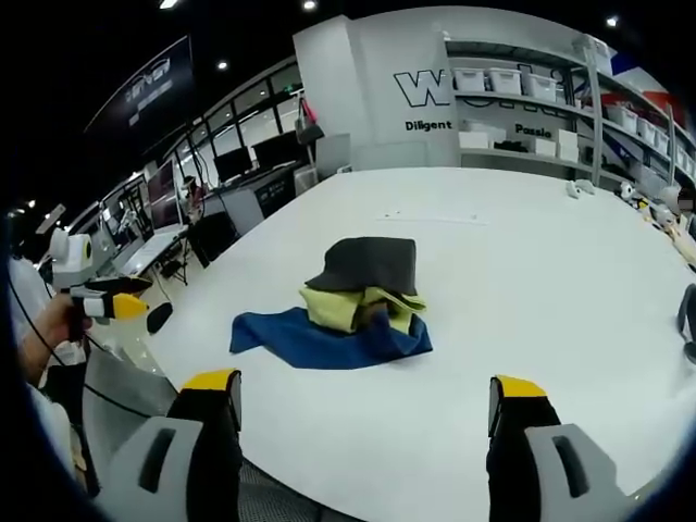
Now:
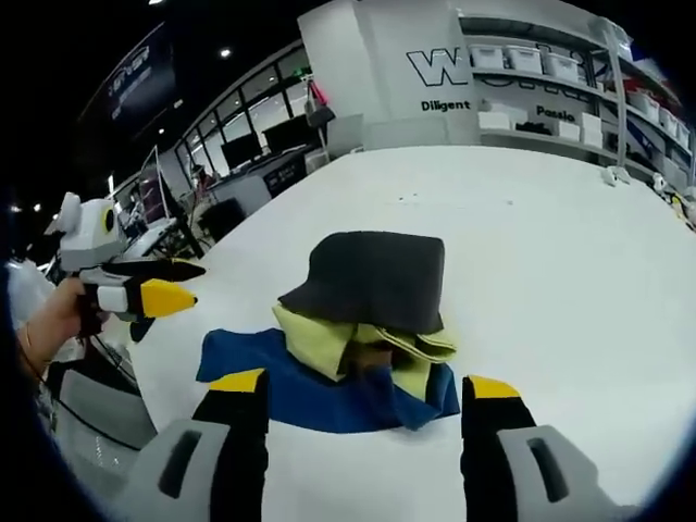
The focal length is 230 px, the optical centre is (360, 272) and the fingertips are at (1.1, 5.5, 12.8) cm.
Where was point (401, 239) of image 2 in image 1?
[390, 241]
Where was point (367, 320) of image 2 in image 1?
[372, 283]
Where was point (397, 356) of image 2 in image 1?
[390, 307]
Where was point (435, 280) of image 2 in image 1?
[410, 263]
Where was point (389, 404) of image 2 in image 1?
[388, 335]
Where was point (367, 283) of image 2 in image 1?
[370, 264]
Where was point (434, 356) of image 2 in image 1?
[413, 308]
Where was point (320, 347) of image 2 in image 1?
[338, 310]
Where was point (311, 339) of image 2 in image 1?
[331, 306]
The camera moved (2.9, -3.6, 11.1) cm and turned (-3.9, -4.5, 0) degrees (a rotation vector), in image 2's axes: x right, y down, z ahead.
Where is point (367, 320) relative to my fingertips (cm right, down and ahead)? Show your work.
Same point in image 1: (372, 283)
Lens distortion: small
With the camera's turn undone = (372, 283) rotated by (3.9, 4.5, 0) degrees = (390, 267)
Disparity in y = 267 − 320 = -53 px
Pixels from centre = 267 − 272 = -5 px
Depth = (focal length × move down − pixels from centre × move ahead) / disparity = (230 × (-3.6) − (-5) × 11.1) / (-53) = (-828 − (-55.5)) / (-53) = -772.5 / (-53) = 14.6 cm
Right of the camera = (x − centre x) × depth / focal length = (367 − 360) × 14.6 / 230 = 0.4 cm
Down from the camera = (y − centre y) × depth / focal length = (320 − 272) × 14.6 / 230 = 3.0 cm
From the fingertips = (right, down, depth) − fingertips = (0.4, 3.0, 14.6) − (1.1, 5.5, 12.8) = (-0.7, -2.5, 1.8) cm
Between the fingers? no
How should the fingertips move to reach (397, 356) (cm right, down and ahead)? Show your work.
Same point in image 1: (390, 307)
Lens distortion: small
With the camera's turn undone = (390, 307) rotated by (3.9, 4.5, 0) degrees = (408, 291)
Disparity in y = 291 − 356 = -65 px
Pixels from centre = 291 − 272 = 19 px
Depth = (focal length × move down − pixels from centre × move ahead) / disparity = (230 × (-3.6) − 19 × 11.1) / (-65) = (-828 − 210.9) / (-65) = -1038.9 / (-65) = 16.0 cm
Right of the camera ≈ 2.7 cm
Down from the camera ≈ 6.2 cm
From the fingertips = (right, down, depth) − fingertips = (2.7, 6.2, 16.0) − (1.1, 5.5, 12.8) = (1.6, 0.7, 3.2) cm
Between the fingers? no
